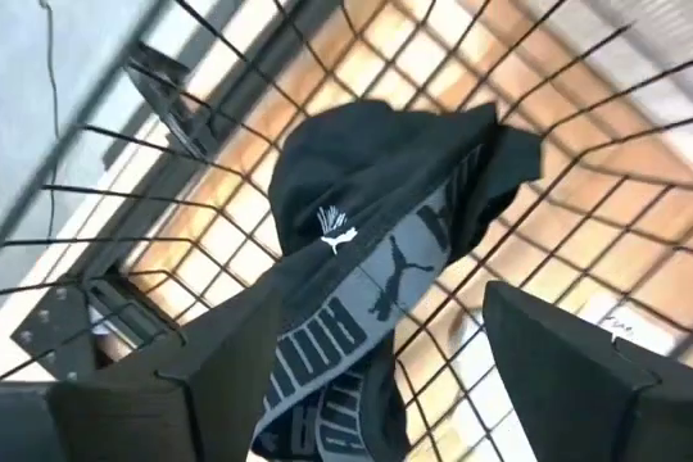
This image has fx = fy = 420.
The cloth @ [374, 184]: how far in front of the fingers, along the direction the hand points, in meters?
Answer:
0.124 meters more.
